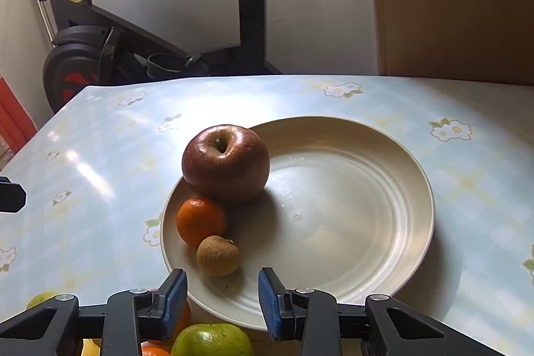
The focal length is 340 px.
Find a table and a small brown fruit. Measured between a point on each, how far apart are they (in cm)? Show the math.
Table: at (486, 197), depth ≈ 20.5 cm
Small brown fruit: at (218, 255), depth ≈ 21.5 cm
Gap in the image plane ≈ 21.3 cm
Depth gap = 21.5 − 20.5 = 1.0 cm
Straight-line distance = √(gap in the image plane² + depth gap²) = √(21.3² + 1.0²) = 21.3 cm
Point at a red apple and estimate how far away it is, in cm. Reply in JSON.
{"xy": [226, 163], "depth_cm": 23.3}
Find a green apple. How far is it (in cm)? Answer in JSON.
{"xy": [212, 347], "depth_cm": 15.1}
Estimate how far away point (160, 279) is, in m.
0.25
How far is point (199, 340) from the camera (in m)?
0.15
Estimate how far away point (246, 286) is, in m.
0.22
